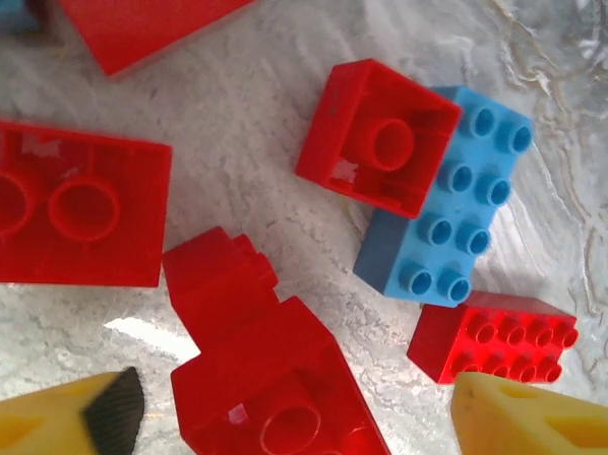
Distance of the mid-blue brick located at <419, 259> from the gripper fingertips, in centimeters? Reply in plain English.
Distance from the fingertips to the mid-blue brick located at <419, 259>: 5.7 centimeters.
what move, relative to the hand itself, reaches the blue brick located at <1, 17>
I need it in centimeters. Use a full sentence.
In the end effector's own frame, reaching the blue brick located at <1, 17> takes a move of 5.2 centimeters to the left, 7.8 centimeters up and 1.1 centimeters forward.
